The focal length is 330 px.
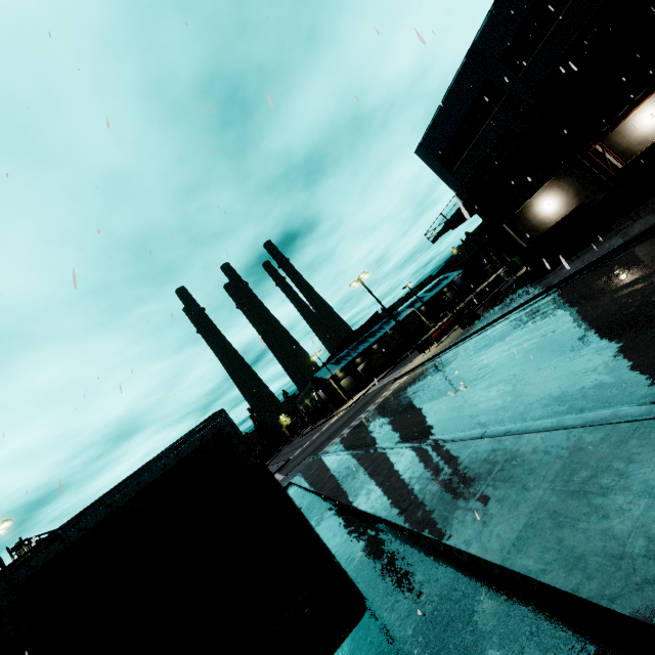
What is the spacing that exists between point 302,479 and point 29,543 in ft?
65.3

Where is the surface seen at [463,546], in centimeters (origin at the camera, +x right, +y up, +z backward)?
(193, -312, -467)

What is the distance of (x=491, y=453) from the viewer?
20.7 ft

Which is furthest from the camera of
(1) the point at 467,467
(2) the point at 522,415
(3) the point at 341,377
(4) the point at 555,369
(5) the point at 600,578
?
(3) the point at 341,377

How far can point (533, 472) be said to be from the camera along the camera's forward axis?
494 cm

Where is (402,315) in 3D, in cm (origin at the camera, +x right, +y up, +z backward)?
(1537, 241, -6694)

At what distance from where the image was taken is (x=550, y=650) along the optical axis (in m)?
3.24

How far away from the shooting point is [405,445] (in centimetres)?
1074

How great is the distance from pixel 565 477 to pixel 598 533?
1.09m

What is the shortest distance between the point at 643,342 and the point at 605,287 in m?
5.74

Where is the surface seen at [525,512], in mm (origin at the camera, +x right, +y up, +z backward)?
(2636, -2459, -4359)

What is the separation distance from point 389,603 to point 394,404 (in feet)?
53.3

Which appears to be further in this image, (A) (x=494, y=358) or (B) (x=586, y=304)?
(A) (x=494, y=358)

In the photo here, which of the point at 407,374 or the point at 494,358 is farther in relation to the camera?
the point at 407,374

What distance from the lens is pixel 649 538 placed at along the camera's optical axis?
2969mm

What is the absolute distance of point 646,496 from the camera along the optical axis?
3330mm

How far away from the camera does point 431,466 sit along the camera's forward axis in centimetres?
789

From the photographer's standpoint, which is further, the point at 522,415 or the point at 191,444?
the point at 522,415

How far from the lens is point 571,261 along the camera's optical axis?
17.6 m

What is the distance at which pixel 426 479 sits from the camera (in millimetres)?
7457

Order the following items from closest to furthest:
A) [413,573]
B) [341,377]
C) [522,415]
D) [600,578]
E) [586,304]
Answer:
[600,578] < [413,573] < [522,415] < [586,304] < [341,377]

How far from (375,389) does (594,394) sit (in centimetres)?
3836

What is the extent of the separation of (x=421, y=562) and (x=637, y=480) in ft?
12.6
